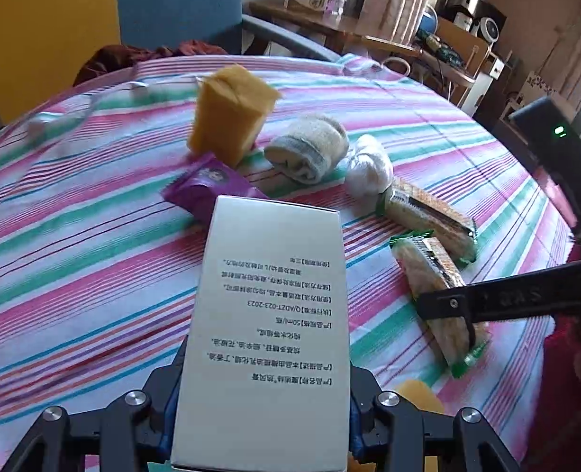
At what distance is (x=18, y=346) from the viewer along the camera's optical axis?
108mm

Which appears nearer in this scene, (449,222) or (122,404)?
(122,404)

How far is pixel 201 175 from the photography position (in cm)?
17.5

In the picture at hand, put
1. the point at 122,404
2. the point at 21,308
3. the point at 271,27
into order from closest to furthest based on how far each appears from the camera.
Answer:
the point at 122,404, the point at 21,308, the point at 271,27

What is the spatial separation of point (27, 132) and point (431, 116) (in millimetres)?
604

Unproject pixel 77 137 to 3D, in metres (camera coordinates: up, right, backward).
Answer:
(0.103, -0.202, -0.216)

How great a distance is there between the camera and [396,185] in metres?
0.26

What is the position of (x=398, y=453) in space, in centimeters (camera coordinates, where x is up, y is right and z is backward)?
(-5.1, 2.8, -5.2)

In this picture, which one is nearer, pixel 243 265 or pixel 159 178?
pixel 243 265

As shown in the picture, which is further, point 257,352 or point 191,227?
point 191,227

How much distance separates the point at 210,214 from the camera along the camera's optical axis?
17.2cm

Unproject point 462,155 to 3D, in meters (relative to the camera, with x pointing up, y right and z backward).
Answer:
(0.133, 0.275, -0.394)

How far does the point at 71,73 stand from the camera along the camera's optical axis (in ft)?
1.70

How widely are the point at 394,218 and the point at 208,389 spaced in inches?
8.47

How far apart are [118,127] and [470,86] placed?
1830 millimetres

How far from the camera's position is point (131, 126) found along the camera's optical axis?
0.25 metres

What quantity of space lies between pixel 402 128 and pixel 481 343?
320 mm

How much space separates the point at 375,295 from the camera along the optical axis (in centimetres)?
19.5

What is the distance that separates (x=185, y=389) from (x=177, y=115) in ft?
0.94

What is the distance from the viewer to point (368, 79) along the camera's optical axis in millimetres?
489

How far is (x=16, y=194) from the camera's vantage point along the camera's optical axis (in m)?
0.17

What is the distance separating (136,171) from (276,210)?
0.553ft

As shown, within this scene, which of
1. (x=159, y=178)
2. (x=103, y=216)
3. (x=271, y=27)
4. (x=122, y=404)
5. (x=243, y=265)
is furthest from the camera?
(x=271, y=27)
